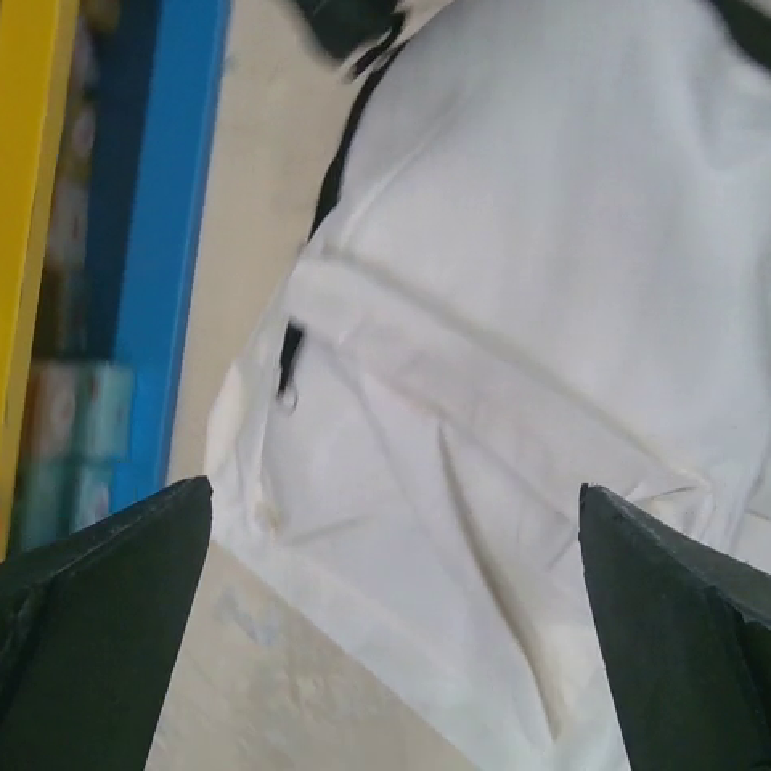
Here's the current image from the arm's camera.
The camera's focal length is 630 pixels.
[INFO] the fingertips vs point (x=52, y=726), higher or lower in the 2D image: higher
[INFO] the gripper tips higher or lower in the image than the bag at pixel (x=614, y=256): lower
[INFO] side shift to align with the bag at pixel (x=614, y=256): right: 3.7 in
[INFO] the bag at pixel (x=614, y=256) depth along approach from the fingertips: 6.0 in
